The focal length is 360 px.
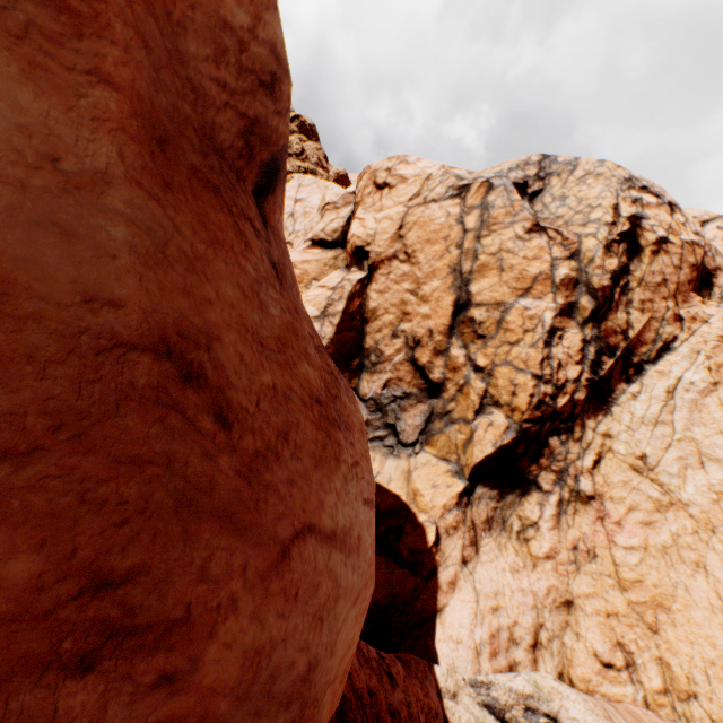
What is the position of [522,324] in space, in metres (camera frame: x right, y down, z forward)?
(7.45, -1.70, 16.72)

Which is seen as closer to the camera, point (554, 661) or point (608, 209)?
point (554, 661)

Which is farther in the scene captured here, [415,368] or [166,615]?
[415,368]

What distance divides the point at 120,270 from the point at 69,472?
0.79m

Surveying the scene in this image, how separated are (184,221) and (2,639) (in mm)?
1786

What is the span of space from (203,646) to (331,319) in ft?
59.4

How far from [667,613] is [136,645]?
66.2 ft

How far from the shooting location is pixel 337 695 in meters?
2.79

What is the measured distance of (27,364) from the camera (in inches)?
45.4

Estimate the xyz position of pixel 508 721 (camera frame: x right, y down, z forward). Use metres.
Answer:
(4.46, 10.89, 10.94)

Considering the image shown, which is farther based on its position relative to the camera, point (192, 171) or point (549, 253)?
point (549, 253)

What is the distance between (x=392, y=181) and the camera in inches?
893

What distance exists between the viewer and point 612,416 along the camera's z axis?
17125mm

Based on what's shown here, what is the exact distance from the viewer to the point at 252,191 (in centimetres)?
297

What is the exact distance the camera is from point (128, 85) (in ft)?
5.28

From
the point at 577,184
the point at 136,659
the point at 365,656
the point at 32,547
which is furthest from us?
the point at 577,184

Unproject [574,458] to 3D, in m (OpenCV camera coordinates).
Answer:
(9.70, 4.40, 16.47)

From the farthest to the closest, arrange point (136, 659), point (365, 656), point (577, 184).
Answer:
point (577, 184), point (365, 656), point (136, 659)

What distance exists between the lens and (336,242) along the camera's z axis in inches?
1013

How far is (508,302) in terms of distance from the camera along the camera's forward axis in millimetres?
17016

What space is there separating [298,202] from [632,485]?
38.7 m

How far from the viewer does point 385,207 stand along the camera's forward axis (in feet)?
73.4

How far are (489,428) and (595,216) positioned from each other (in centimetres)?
1124
